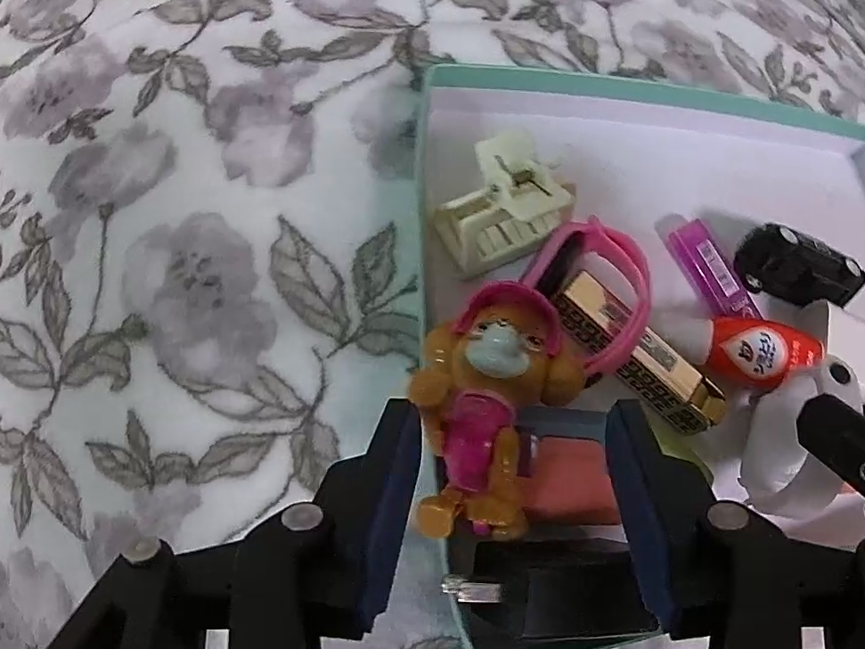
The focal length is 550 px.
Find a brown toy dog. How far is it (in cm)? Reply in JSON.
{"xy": [503, 359], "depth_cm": 15.3}
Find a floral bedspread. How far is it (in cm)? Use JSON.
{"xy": [108, 258], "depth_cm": 18.9}
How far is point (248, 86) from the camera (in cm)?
23.2
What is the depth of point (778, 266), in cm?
23.6
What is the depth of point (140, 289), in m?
0.188
